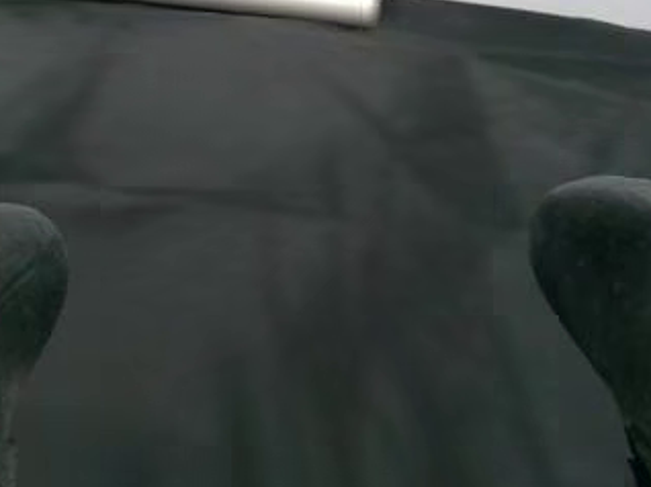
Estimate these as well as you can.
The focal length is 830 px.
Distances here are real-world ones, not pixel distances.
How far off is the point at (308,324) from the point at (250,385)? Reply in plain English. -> Measured in 3D, the distance from the point at (250,385) to the point at (308,324) is 3.4 cm.
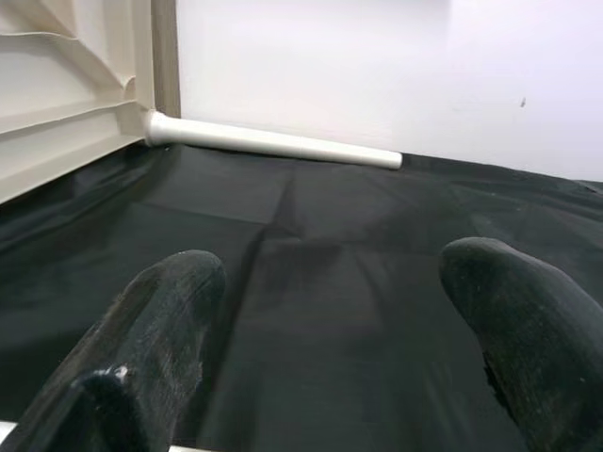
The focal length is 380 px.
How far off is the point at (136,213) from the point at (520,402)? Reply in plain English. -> Measured in 3D, the distance from the point at (520,402) to the point at (136,213) is 32.7 cm.
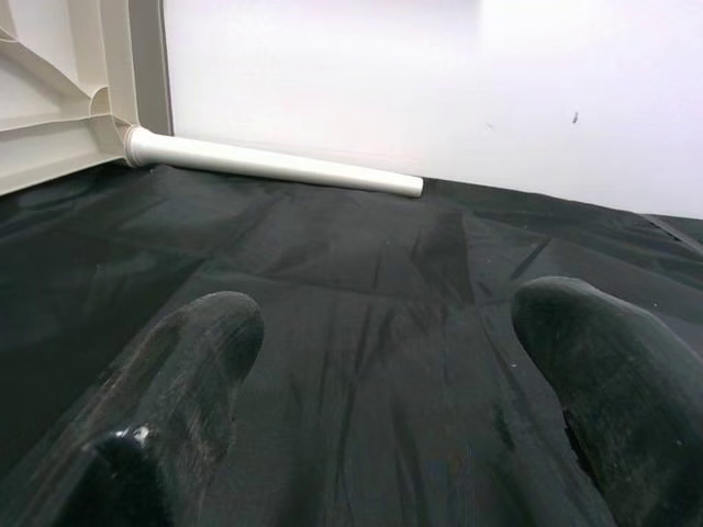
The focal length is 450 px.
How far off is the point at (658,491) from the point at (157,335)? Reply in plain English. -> Measured in 3D, the distance from the point at (157,335) to the point at (658,491) is 7.8 cm.
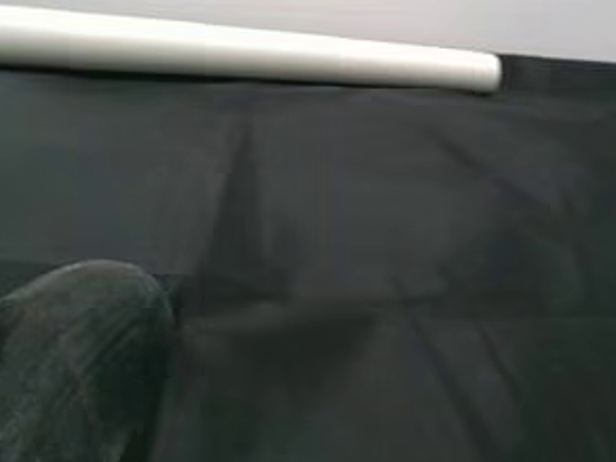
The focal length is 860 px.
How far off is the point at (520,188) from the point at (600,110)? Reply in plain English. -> Measured in 3D, the distance from the point at (600,110) to the point at (520,188) is 14.5 cm.
